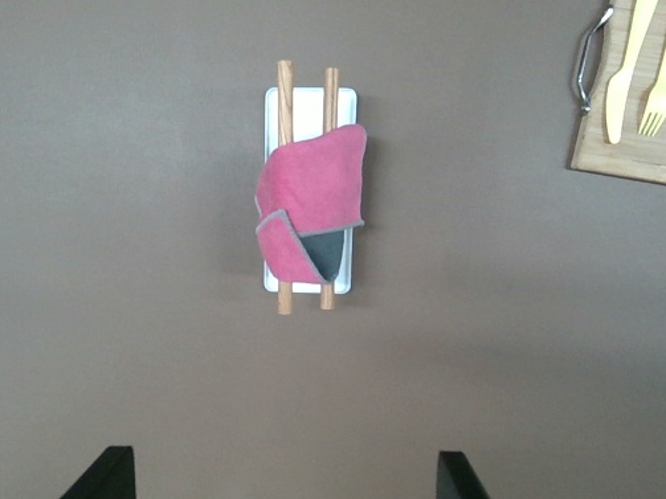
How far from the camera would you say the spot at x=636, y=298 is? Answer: 633 millimeters
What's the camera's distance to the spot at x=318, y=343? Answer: 643 millimeters
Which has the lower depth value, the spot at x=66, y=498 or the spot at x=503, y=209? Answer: The spot at x=66, y=498
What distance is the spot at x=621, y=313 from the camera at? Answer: 635 millimeters
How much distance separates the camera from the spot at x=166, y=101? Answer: 617 millimeters
